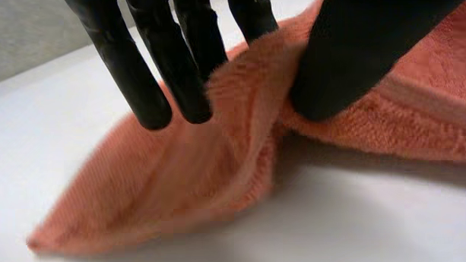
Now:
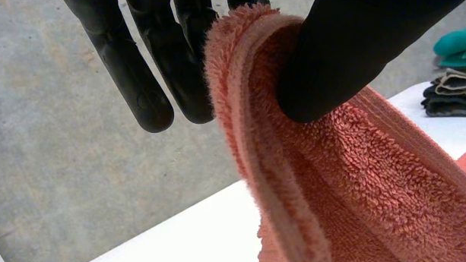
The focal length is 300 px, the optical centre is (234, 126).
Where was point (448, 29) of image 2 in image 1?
out of view
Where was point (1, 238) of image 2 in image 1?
out of view
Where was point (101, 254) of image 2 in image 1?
out of view
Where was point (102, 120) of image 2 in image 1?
out of view
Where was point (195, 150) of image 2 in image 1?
out of view
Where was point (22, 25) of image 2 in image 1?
out of view
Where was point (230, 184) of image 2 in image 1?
[72, 51]
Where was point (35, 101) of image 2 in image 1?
out of view
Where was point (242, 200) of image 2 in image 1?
[79, 60]
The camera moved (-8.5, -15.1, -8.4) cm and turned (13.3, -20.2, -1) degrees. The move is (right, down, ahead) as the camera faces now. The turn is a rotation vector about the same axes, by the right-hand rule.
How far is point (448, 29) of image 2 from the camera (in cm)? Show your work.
Same point in image 1: out of view, so can't triangulate
Depth by eye ≈ 102.1 cm
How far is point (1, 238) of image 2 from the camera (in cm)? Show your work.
Same point in image 1: out of view, so can't triangulate
Depth by eye ≈ 60.0 cm
